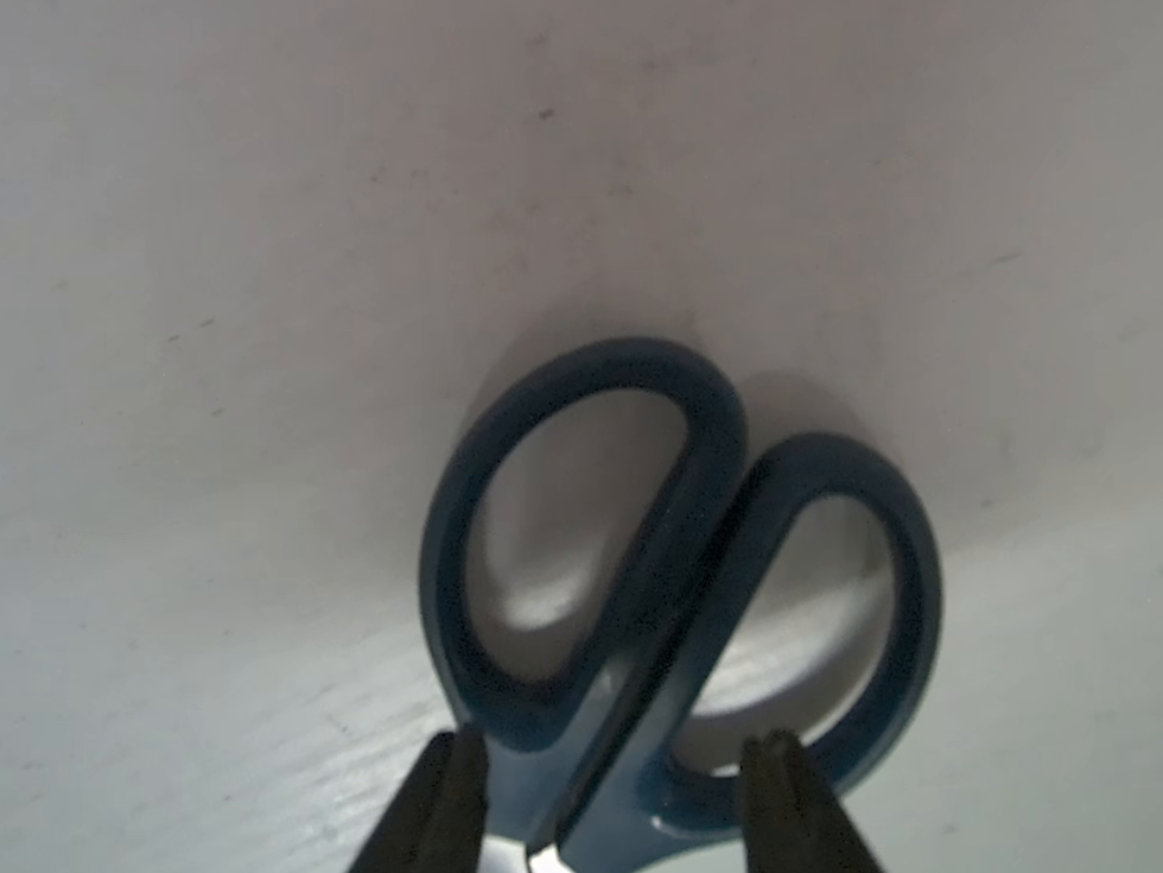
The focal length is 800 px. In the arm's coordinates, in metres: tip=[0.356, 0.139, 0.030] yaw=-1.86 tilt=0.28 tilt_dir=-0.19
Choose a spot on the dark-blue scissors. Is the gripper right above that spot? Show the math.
Dark-blue scissors: pixel (681, 533)
Going straight down, the gripper lands at: (605, 696)
Offset right in the image ≈ 0.010 m
Offset up in the image ≈ 0.022 m
Image right, in the arm's axes = (cos(yaw), sin(yaw)) = (cos(-1.86), sin(-1.86)) = (-0.285, -0.958)
Image up, in the arm's axes = (-sin(yaw), cos(yaw)) = (0.958, -0.285)
Move = offset right × image right + offset up × image up = 0.010 × (-0.285, -0.958) + 0.022 × (0.958, -0.285) = (0.018, -0.016) m
Target = tip + move = (0.356, 0.139) + (0.018, -0.016) = (0.374, 0.123) m
Distance to move = √(0.018² + (-0.016)²) = 0.024 m
Lined up (within 0.02 m)? 0.024 ≥ 0.02, so no
